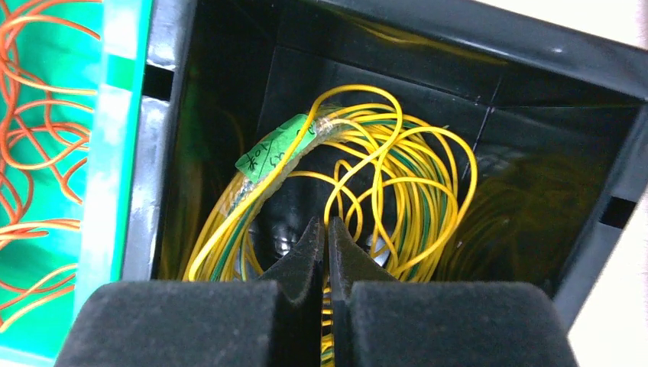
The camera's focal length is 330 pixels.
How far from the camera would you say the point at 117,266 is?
Approximately 0.086 m

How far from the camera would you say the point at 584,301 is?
Approximately 0.084 m

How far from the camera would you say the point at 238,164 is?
Approximately 0.110 m

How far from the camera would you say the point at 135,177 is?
Approximately 0.081 m

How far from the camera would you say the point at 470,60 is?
Approximately 0.084 m

